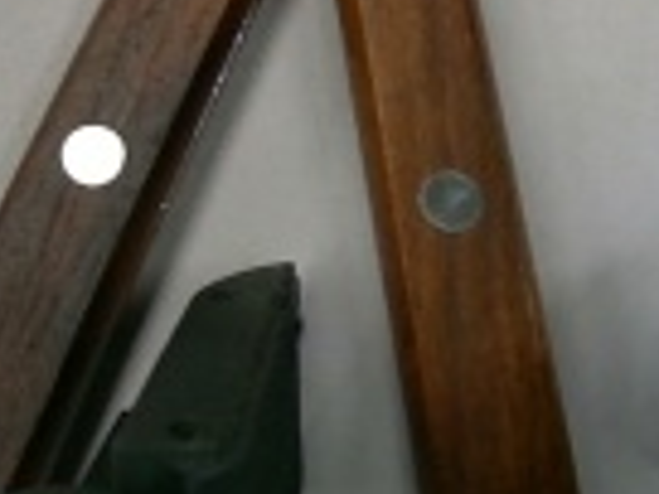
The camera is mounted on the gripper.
* **estimated depth of point (x=249, y=16):** 10.9 cm.
* **estimated depth of point (x=84, y=55):** 10.5 cm.
* **point (x=84, y=55)–point (x=414, y=84) distance:** 3.2 cm.
* **camera range to point (x=94, y=225):** 10.4 cm.
* **point (x=414, y=84) range from camera:** 10.3 cm.
